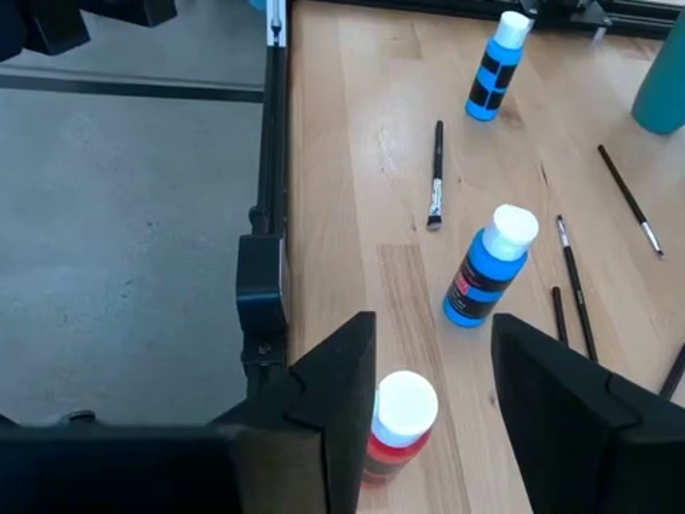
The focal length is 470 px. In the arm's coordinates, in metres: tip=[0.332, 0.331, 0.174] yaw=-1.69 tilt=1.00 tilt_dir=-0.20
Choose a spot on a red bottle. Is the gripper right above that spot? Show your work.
Red bottle: pixel (397, 423)
Going straight down, the gripper lands at: (390, 442)
Error right in the image ≈ 0.001 m
Error up in the image ≈ 0.005 m
Image right, in the arm's axes = (cos(yaw), sin(yaw)) = (cos(-1.69), sin(-1.69)) = (-0.119, -0.993)
Image up, in the arm's axes = (-sin(yaw), cos(yaw)) = (0.993, -0.119)
Move = error right * image right + error up * image up = 0.001 * (-0.119, -0.993) + 0.005 * (0.993, -0.119) = (0.005, -0.002) m
Goal = tip + move = (0.332, 0.331) + (0.005, -0.002) = (0.337, 0.329) m
Distance to move = sqrt(0.005^2 + (-0.002)^2) = 0.005 m
Lined up (within 0.02 m)? 0.005 < 0.02, so yes
